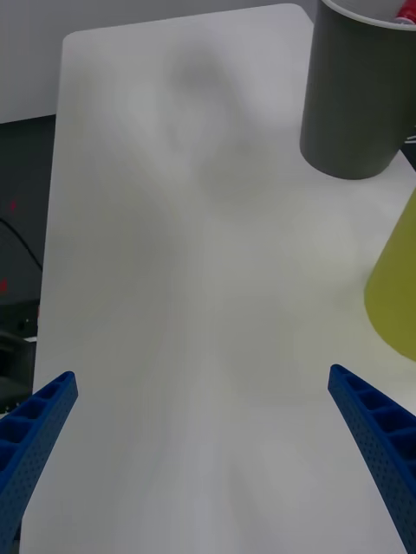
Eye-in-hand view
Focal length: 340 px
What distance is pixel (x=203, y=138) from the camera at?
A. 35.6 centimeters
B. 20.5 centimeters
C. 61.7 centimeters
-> C
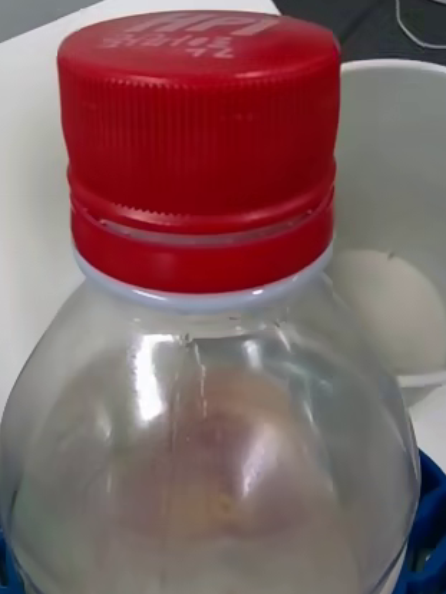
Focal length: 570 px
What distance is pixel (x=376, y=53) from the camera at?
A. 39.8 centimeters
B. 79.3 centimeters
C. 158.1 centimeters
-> C
